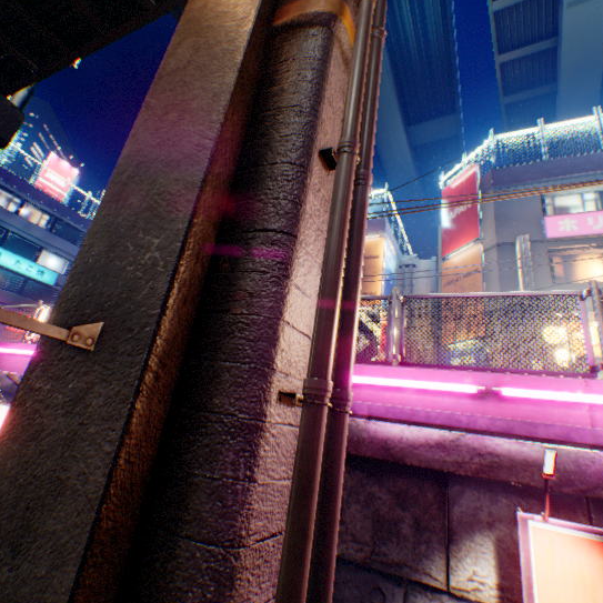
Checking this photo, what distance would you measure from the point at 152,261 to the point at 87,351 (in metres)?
0.94

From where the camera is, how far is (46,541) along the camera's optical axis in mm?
2481

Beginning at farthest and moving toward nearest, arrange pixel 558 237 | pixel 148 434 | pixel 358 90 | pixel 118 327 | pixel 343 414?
pixel 558 237, pixel 358 90, pixel 343 414, pixel 118 327, pixel 148 434

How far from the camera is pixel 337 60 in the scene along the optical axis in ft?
14.3

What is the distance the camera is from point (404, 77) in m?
26.3

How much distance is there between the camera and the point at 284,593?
244 cm

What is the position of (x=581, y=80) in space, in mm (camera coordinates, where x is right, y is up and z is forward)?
(17793, 14118, 21921)

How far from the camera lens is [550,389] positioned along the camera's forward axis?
4102mm

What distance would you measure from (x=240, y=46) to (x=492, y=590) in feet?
20.3

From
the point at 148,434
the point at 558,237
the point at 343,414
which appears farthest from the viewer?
the point at 558,237

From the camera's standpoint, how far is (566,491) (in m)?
3.35

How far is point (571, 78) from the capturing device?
861 inches

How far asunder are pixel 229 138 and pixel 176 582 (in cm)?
375

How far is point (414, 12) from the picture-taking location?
2217cm

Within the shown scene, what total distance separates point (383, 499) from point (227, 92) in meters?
4.78

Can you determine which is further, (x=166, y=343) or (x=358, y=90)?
(x=358, y=90)

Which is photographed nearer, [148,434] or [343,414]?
[148,434]

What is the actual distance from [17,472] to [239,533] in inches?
73.4

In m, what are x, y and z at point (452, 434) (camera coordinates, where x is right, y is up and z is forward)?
(1.61, -1.41, 3.90)

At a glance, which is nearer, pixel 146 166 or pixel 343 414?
pixel 343 414

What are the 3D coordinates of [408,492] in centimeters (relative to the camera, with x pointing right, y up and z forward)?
(117, -208, 403)

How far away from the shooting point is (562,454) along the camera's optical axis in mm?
3454

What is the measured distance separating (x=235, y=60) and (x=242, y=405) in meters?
3.71
